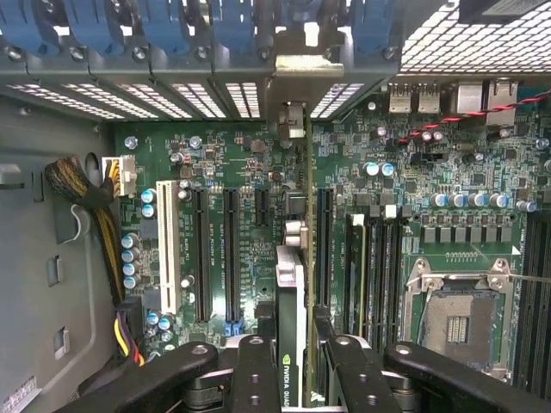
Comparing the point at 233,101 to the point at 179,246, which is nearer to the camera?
the point at 233,101

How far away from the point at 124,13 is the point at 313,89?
7.1 centimetres

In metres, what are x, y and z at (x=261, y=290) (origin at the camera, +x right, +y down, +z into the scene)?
(-0.009, 0.054, 0.231)

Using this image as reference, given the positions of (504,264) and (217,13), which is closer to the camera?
(217,13)

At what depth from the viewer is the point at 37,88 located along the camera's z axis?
5.06 inches

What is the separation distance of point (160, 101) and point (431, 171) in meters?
0.17

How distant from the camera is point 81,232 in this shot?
0.18 meters

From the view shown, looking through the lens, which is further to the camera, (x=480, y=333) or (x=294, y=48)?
(x=480, y=333)

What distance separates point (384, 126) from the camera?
217 mm

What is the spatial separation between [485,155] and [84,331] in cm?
27.4

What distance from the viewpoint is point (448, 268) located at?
23.2cm

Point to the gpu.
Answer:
(292, 301)

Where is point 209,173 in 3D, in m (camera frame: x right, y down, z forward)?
(-0.042, -0.025, 0.222)

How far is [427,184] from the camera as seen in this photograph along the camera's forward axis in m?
0.23

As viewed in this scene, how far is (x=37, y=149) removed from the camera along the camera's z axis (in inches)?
6.12

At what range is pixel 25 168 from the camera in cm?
14.8

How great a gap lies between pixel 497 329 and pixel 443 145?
0.447 ft

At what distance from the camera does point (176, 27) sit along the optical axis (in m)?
0.10
